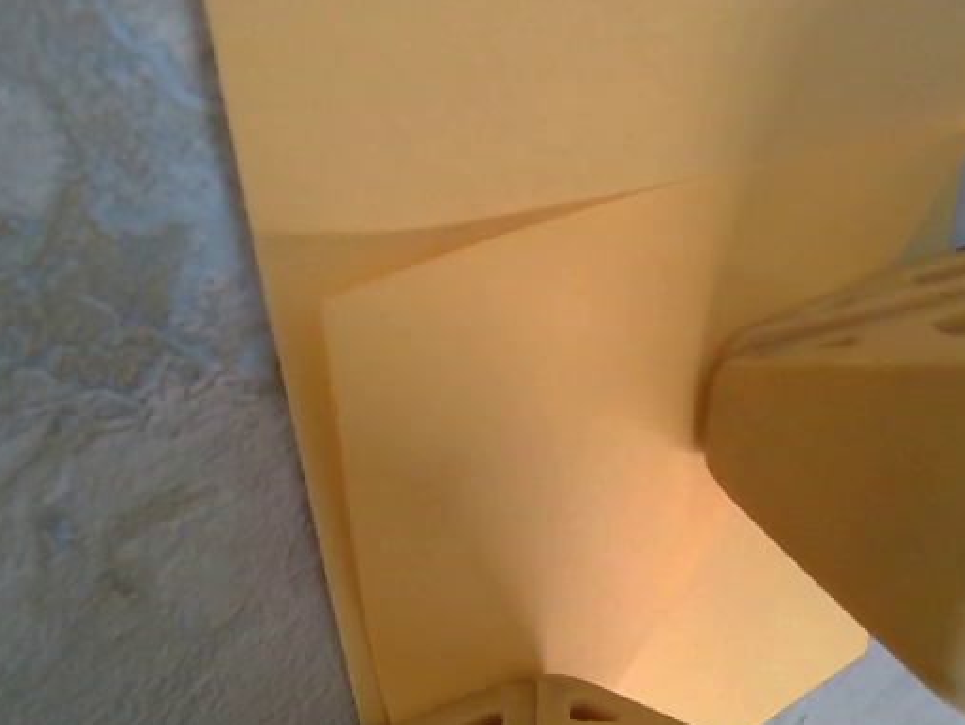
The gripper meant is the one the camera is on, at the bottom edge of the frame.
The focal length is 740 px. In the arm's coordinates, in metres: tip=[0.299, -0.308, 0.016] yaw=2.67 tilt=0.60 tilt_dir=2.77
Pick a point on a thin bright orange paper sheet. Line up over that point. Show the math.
Thin bright orange paper sheet: pixel (496, 356)
Spot straight below the gripper: (529, 710)
Offset right in the image ≈ -0.005 m
Offset up in the image ≈ 0.048 m
Image right, in the arm's axes = (cos(yaw), sin(yaw)) = (cos(2.67), sin(2.67)) = (-0.891, 0.454)
Image up, in the arm's axes = (-sin(yaw), cos(yaw)) = (-0.454, -0.891)
Move = offset right · image right + offset up · image up = -0.005 · (-0.891, 0.454) + 0.048 · (-0.454, -0.891) = (-0.017, -0.045) m
Goal = tip + move = (0.299, -0.308) + (-0.017, -0.045) = (0.282, -0.353) m
Length of the move = √((-0.017)² + (-0.045)²) = 0.048 m
Lined up before the move (within 0.02 m)? 0.048 ≥ 0.02, so no
